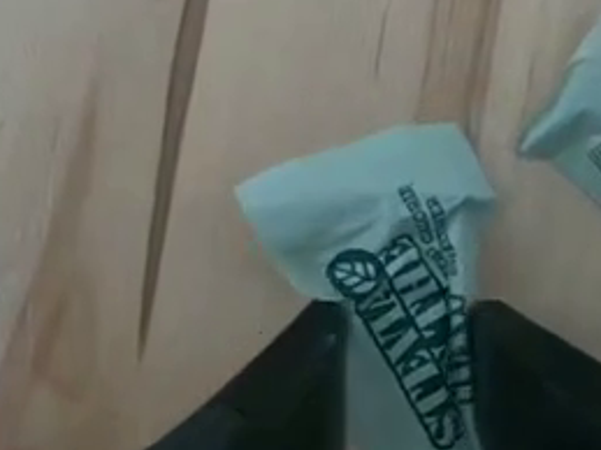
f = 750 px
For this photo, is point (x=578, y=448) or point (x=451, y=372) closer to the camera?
Point (x=578, y=448)
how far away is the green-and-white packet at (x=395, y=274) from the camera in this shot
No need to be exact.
Roughly 102 mm
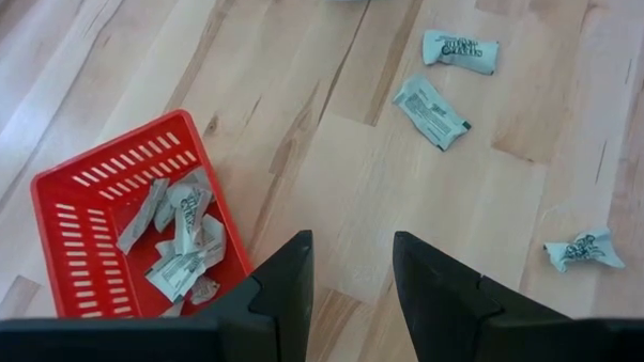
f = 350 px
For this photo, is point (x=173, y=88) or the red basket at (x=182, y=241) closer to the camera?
The red basket at (x=182, y=241)
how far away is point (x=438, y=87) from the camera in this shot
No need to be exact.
Roughly 281 mm
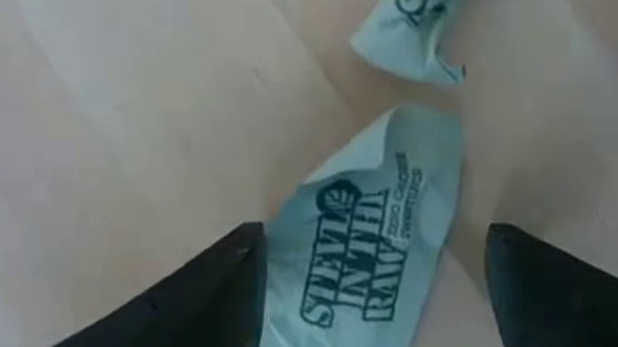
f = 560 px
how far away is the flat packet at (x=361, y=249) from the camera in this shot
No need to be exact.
Roughly 107 mm
